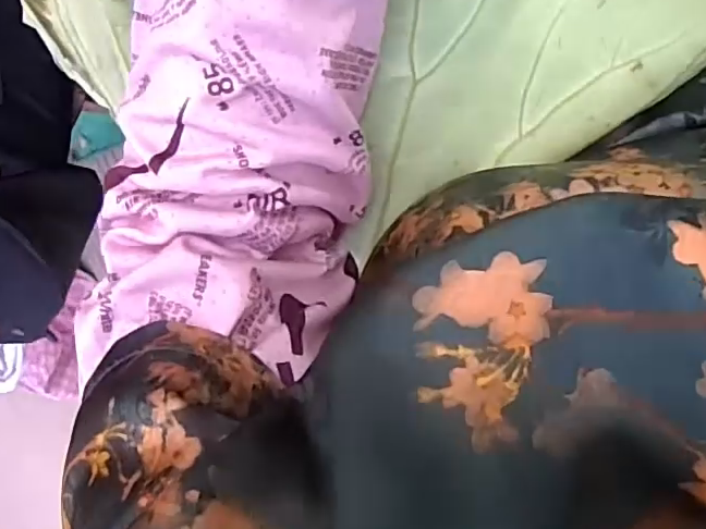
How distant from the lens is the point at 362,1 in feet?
0.724

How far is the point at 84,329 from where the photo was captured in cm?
24.2

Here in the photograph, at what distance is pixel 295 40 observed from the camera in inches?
8.17

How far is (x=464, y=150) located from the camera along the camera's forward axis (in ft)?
0.982

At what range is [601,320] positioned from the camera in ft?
0.574

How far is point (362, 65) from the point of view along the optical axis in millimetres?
247

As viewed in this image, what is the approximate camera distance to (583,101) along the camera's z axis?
0.856 feet

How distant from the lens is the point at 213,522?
15.9cm
